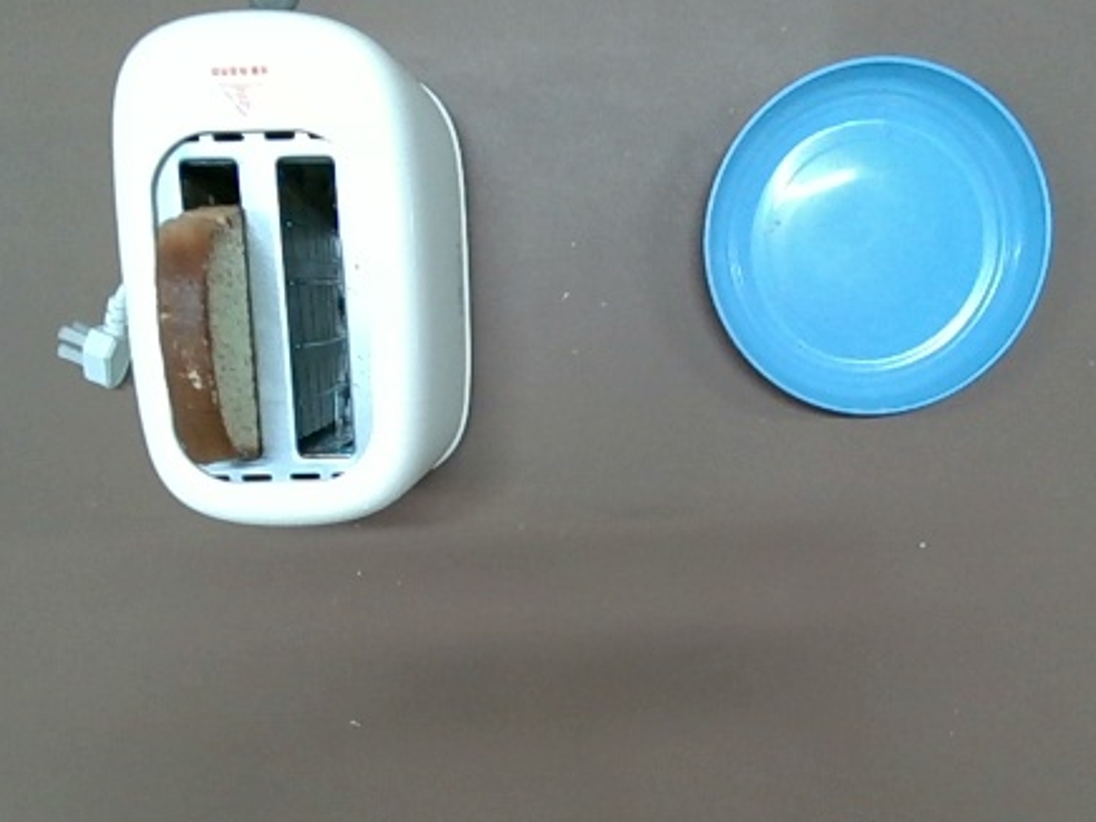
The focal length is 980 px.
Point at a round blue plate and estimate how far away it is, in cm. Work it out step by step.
Position in the image: (880, 202)
Opposite edges: (876, 59), (876, 412)
Apparent span = 412 - 59 = 353 px
Real span ≈ 19.7 cm
Distance from the camera = focal length × real span / apparent span = 980 × 19.7 / 353 = 54.7 cm
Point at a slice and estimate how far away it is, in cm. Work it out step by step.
Position in the image: (202, 278)
Opposite edges: (196, 211), (216, 459)
Apparent span = √((216 - 196)² + (459 - 211)²) = 249 px
Real span ≈ 9.8 cm
Distance from the camera = focal length × real span / apparent span = 980 × 9.8 / 249 = 38.6 cm
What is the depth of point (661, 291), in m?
0.581
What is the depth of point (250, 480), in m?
0.434
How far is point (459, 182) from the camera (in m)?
0.548
